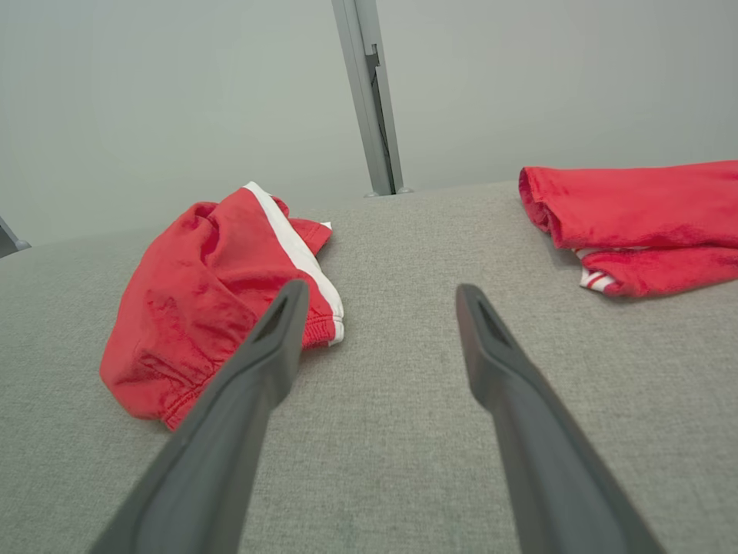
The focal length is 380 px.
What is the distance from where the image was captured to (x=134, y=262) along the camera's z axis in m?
0.416

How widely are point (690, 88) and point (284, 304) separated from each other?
2.490 feet

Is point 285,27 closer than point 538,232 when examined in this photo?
No

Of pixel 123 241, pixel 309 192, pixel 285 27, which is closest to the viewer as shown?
pixel 123 241

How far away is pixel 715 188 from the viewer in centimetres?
27.2

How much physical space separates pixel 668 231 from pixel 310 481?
27.2 cm

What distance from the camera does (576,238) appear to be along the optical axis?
0.250 meters

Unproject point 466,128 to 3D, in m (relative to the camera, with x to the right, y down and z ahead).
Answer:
(0.171, -0.262, 0.647)

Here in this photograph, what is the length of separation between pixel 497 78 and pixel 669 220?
44.8cm

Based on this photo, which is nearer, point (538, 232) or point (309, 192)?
point (538, 232)

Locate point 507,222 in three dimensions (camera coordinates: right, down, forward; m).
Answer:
(0.125, -0.050, 0.332)

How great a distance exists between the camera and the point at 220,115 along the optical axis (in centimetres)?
70.3

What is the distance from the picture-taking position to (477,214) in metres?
0.360

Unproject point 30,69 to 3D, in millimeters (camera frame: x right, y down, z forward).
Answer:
(-649, -397, 705)

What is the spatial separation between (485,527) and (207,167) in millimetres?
796

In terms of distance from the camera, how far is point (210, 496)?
56 millimetres

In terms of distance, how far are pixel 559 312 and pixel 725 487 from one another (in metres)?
0.115

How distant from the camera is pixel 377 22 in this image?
0.576m

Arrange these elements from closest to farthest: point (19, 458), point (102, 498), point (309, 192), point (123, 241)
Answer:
point (102, 498) → point (19, 458) → point (123, 241) → point (309, 192)

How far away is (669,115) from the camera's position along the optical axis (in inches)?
22.65

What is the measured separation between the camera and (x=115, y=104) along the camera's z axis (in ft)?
2.368

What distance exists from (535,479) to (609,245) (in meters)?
0.240

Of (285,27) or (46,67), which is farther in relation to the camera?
(46,67)
